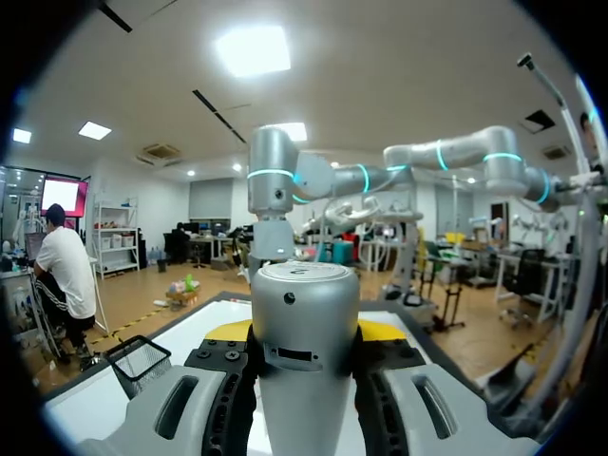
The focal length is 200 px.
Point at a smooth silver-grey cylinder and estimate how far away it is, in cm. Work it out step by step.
Position in the image: (273, 154)
Edge pixels: (249, 170), (293, 175)
Span in pixels = sqrt((293 - 249)^2 + (175 - 170)^2) = 44 px
True span: about 9.1 cm
Distance = focal length * true span / span in pixels = 200 * 9.1 / 44 = 41.4 cm
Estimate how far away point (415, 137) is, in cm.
279.7
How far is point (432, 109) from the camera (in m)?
1.912
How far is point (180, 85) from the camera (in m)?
1.441
